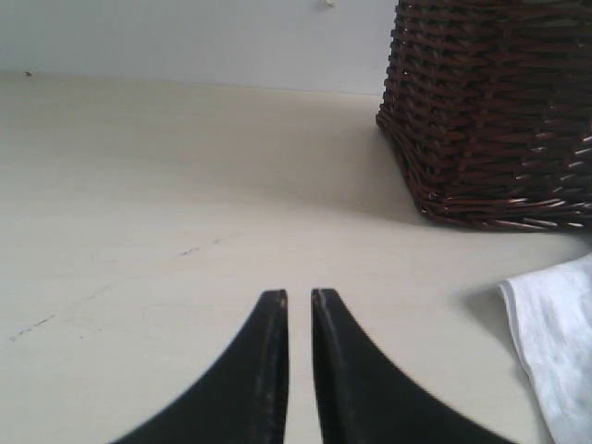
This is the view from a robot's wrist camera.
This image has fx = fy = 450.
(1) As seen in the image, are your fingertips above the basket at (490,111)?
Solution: No.
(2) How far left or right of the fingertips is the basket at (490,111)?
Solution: Right: 5.8 in.
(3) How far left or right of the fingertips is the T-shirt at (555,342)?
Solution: Right: 6.8 in.
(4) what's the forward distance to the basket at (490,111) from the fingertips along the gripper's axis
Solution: 9.9 in.
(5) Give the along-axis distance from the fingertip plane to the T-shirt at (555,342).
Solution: 6.1 in.
